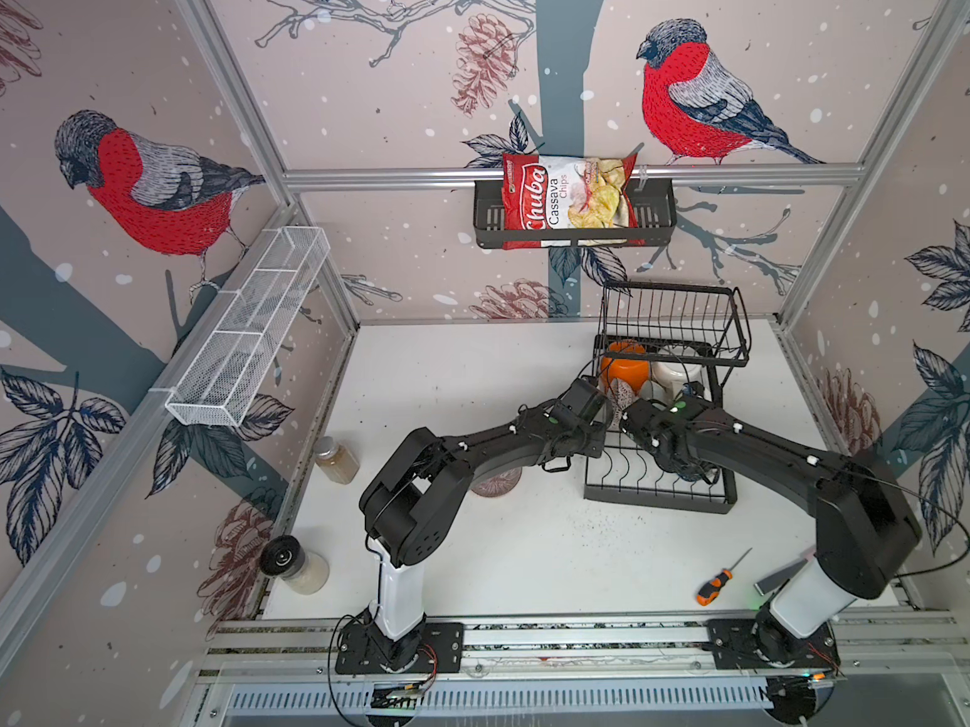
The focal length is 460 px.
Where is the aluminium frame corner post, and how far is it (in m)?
(195, 12), 0.714 m
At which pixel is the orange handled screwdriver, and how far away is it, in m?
(710, 591), 0.790 m
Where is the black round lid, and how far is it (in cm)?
(282, 547), 74.2 cm
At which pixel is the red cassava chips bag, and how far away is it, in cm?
(538, 190), 88.2 cm
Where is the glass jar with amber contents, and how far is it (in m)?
(334, 459), 0.882 m
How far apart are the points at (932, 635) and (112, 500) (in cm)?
123.1
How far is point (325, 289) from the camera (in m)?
1.159
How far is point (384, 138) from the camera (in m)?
0.908
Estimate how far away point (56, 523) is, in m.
0.520
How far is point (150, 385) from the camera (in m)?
0.645
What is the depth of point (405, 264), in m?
1.124
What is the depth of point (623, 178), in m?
0.869
